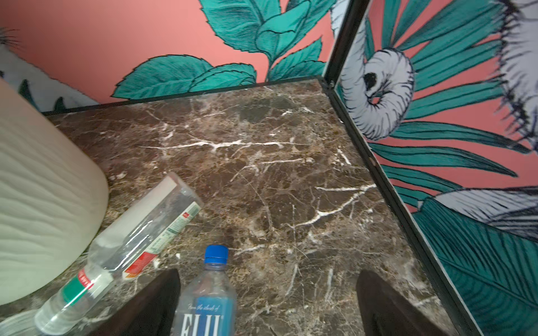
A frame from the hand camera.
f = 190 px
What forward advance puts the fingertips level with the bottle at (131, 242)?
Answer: 0.113 m
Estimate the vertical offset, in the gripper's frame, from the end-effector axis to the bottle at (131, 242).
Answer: down: 0.089 m
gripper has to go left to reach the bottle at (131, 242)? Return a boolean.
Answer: true
